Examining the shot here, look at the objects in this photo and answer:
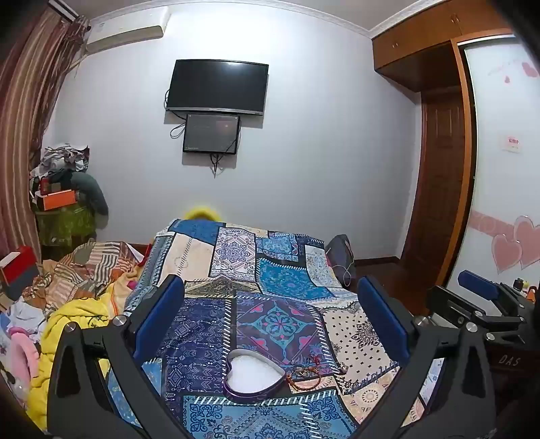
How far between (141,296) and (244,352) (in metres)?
0.328

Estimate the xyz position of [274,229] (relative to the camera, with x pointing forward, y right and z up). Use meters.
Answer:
(1.722, 0.031, -0.098)

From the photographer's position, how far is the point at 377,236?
1.974 meters

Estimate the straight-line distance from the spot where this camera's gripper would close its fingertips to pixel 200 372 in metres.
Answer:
0.282

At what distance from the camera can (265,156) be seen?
1543mm

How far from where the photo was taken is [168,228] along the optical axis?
0.788 metres

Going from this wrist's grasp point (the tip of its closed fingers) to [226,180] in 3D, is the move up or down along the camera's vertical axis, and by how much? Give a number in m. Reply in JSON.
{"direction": "up", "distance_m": 0.316}

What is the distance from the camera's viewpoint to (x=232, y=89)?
129.0 cm

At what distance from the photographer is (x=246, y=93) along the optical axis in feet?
4.334

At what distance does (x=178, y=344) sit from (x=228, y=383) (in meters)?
0.132

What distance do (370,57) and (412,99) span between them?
2.275 feet

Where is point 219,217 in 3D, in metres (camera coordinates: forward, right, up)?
(1.602, -0.406, 0.000)

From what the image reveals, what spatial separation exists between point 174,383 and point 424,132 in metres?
2.587

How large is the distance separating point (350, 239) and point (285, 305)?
1616mm

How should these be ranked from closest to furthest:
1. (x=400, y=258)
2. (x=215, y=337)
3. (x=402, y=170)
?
(x=215, y=337) < (x=402, y=170) < (x=400, y=258)

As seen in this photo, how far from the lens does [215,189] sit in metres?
1.535

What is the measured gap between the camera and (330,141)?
1609 mm

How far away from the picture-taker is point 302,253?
0.920 metres

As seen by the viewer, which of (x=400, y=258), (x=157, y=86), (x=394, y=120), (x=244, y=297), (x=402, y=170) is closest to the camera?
(x=244, y=297)

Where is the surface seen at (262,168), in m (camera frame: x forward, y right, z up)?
(1.564, -0.067, 0.378)

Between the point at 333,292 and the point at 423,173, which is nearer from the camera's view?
the point at 333,292

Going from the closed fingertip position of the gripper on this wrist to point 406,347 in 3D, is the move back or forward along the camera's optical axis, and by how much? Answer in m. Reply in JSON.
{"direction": "back", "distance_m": 0.071}

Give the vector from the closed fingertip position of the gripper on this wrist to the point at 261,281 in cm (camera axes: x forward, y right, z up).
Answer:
(56.7, -3.5, -18.8)

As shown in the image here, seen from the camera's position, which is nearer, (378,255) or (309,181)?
(309,181)

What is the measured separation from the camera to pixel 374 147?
5.588ft

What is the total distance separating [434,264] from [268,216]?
166.9 cm
